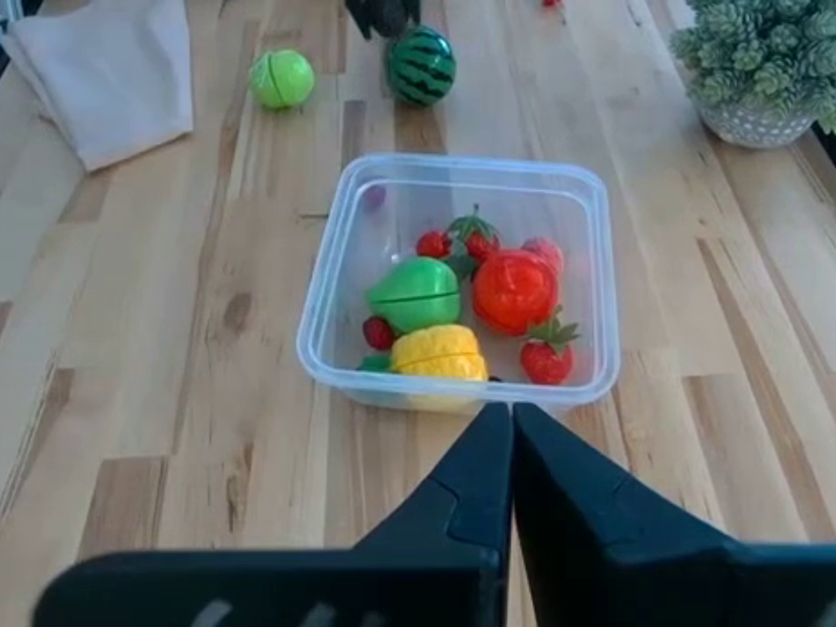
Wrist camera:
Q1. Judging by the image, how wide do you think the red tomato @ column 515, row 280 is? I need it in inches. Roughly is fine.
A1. 2in

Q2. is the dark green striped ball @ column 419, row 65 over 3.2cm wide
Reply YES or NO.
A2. YES

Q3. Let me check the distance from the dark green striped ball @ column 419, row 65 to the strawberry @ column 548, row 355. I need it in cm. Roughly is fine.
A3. 27cm

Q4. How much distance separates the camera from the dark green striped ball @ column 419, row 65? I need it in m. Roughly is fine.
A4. 0.48m

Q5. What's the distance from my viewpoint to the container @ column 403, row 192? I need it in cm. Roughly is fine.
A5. 40cm

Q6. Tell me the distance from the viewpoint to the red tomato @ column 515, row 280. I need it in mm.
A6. 362mm

